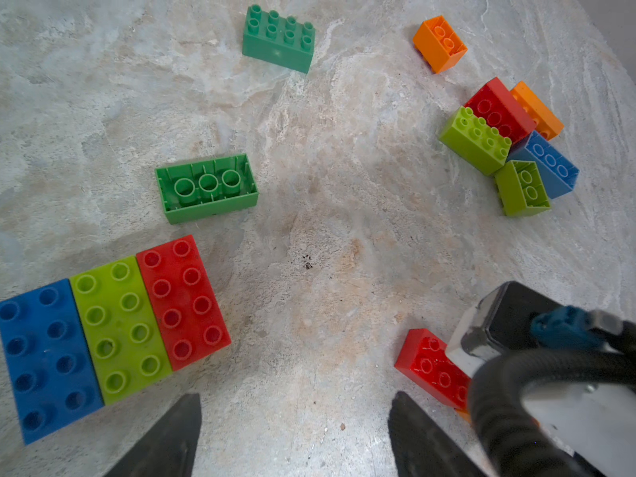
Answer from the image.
Which side of the green brick at (127, 350), right or left in the image, would need padding to protect it from a sideways knock against the small orange brick at (442, 48)?
Answer: Right
If pixel size alone were used to judge real size, would that method underestimate or overestimate the green brick at (127, 350) relative to the small orange brick at (442, 48)?
Answer: Overestimate
To carry something from the green brick at (127, 350) over to the small orange brick at (442, 48), which direction in the camera image does the arm travel, left or right?
Answer: Right
From the wrist camera's view, if the gripper slides left, is it moving toward or away from the red lego brick at (180, 290)?
Answer: Toward
